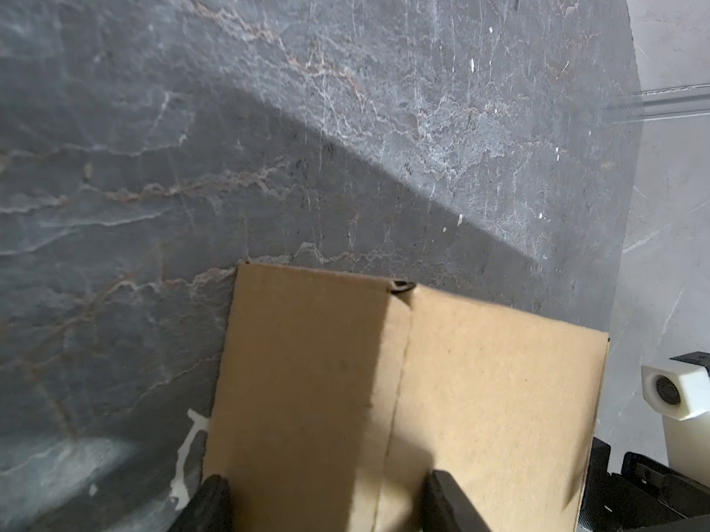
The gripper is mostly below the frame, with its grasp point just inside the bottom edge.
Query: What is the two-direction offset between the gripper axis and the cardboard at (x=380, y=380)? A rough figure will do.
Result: right 10mm, then up 39mm
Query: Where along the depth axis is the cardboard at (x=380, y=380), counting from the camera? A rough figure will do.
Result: about 73mm
